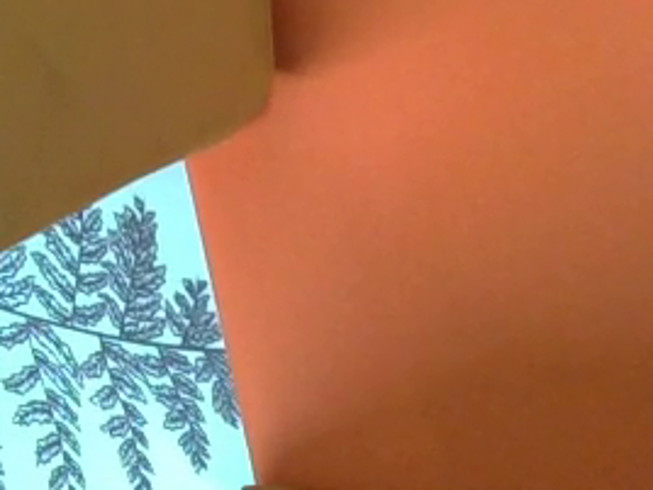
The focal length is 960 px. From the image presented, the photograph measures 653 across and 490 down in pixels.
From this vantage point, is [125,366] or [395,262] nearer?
[395,262]

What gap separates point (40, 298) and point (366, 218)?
0.055 metres

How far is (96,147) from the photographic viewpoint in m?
0.065

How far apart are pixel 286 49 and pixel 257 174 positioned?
1.2 centimetres

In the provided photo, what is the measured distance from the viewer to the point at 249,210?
90mm

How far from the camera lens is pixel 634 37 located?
0.068 meters

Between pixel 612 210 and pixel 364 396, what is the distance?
0.092ft

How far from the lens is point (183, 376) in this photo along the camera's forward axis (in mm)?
105

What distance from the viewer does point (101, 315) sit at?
112 millimetres

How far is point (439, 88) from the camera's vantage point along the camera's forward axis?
77mm

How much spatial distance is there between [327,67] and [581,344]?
0.031m

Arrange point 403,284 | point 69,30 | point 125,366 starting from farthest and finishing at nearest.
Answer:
point 125,366 → point 403,284 → point 69,30

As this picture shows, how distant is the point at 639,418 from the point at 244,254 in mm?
37

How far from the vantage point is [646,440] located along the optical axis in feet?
0.242

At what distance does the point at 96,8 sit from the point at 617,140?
1.49 inches

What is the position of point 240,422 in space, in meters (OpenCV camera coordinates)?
(-0.009, 0.019, 0.102)

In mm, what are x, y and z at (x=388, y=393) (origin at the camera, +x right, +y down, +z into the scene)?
(5, 13, 85)

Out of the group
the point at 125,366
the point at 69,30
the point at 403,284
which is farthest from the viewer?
the point at 125,366

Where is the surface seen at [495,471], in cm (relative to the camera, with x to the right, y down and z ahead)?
(1.4, 1.8, 8.1)

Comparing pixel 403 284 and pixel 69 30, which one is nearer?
pixel 69 30

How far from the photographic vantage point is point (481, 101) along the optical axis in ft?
0.247

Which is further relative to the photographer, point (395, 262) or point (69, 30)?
point (395, 262)

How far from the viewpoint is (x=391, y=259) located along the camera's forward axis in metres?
0.083
